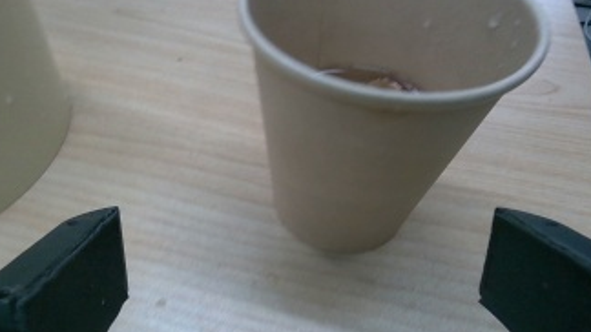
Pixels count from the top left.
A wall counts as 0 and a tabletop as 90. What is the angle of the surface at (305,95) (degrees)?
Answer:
11 deg
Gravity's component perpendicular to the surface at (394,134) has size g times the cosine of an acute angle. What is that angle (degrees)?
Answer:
81 deg
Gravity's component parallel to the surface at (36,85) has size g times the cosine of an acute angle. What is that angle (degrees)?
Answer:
1 deg
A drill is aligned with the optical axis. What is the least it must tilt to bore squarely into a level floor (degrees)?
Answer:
40 deg
